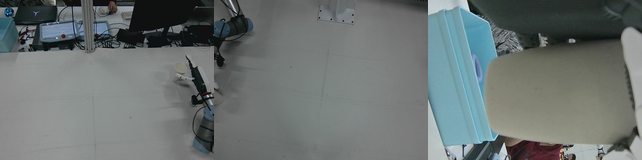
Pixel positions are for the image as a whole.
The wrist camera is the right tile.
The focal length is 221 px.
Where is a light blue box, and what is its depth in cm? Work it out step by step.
Position in the image: (453, 77)
Endpoints: (442, 10), (482, 141)
Size in pixels = √((482 - 442)² + (141 - 10)²) = 137 px
Actual size ≈ 31.2 cm
Distance = focal length × actual size / size in pixels = 221 × 31.2 / 137 = 50.3 cm
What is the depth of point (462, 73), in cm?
51.2
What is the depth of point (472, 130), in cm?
52.9
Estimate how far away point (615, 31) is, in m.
0.11
